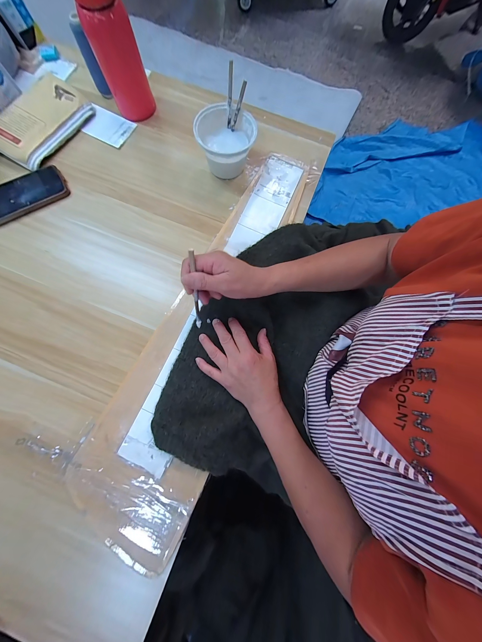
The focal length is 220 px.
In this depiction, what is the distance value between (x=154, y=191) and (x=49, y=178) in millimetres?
205

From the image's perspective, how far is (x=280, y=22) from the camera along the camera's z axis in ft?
4.618

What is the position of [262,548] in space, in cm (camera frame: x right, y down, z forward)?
(6.2, 65.0, 62.9)

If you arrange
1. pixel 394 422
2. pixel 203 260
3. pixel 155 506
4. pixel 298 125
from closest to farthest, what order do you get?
pixel 394 422
pixel 203 260
pixel 155 506
pixel 298 125

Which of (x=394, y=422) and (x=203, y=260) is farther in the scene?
(x=203, y=260)

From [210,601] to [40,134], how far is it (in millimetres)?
1198

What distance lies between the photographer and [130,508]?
1.066 feet

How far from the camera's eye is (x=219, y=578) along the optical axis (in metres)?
0.611

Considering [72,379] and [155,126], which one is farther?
[155,126]

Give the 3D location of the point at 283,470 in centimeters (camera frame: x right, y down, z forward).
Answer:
(6.1, 21.7, 31.9)

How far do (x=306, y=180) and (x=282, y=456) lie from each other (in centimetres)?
51.6

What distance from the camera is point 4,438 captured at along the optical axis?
13.62 inches

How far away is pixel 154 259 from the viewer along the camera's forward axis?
419 mm

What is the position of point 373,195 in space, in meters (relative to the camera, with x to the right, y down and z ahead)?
(0.748, -0.710, 1.244)

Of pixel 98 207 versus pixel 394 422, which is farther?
pixel 98 207

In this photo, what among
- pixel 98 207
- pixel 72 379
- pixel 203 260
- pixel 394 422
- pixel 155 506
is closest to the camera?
pixel 394 422

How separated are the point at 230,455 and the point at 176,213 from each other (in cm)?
44.7

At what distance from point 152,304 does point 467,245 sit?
426mm

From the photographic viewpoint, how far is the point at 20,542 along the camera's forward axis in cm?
31.2

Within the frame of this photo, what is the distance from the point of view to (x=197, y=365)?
1.209ft

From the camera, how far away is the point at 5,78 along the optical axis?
45.0 centimetres

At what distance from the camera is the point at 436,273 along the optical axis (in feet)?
0.792

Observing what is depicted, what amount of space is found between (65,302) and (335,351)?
471mm
